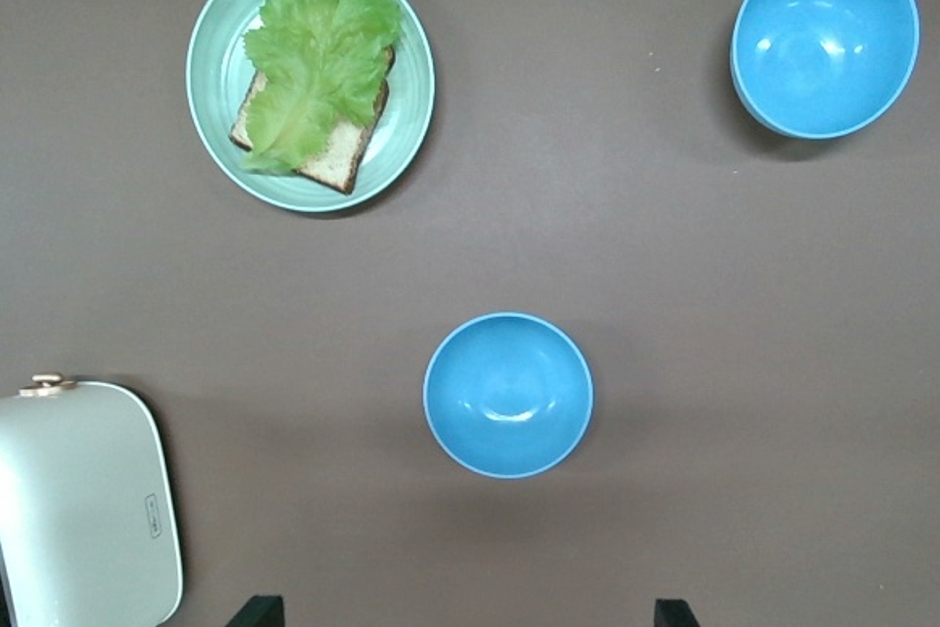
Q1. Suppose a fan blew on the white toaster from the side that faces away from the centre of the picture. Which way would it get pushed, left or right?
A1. Right.

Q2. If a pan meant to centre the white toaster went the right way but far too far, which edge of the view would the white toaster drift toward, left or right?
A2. Right.

